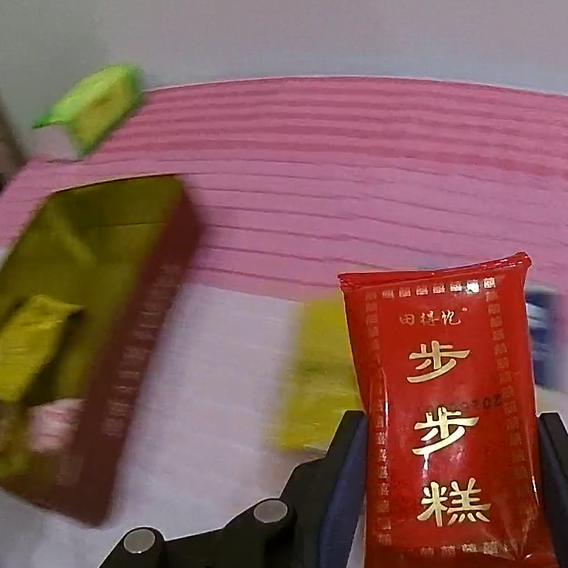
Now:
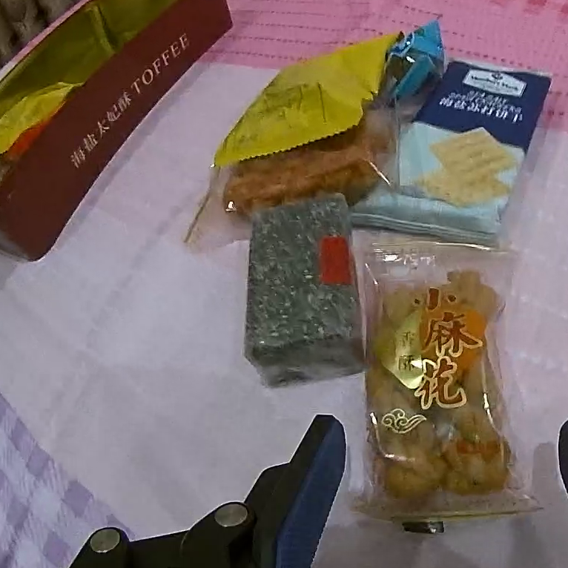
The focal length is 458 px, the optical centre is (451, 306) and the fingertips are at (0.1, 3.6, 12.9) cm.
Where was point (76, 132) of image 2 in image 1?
[102, 402]
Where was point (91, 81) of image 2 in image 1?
[94, 325]
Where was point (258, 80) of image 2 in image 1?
[265, 314]
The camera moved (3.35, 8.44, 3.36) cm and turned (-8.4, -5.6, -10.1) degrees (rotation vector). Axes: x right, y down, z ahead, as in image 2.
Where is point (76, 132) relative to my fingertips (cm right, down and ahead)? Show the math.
Match in image 1: (102, 402)
Lens distortion: too large to triangulate
Depth ≈ 17.1 cm
Right of the camera ≈ -20.3 cm
Down from the camera ≈ -9.4 cm
Offset = (right, down, depth) - fingertips = (-20.3, -9.4, 17.1) - (0.1, 3.6, 12.9) = (-20.4, -13.0, 4.2) cm
Between the fingers? no
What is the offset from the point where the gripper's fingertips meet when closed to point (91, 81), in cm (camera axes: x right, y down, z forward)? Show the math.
Match in image 1: (94, 325)
Lens distortion: too large to triangulate
Depth ≈ 16.9 cm
Right of the camera ≈ -19.8 cm
Down from the camera ≈ -12.4 cm
Offset = (right, down, depth) - fingertips = (-19.8, -12.4, 16.9) - (0.1, 3.6, 12.9) = (-19.9, -16.0, 4.0) cm
Between the fingers? no
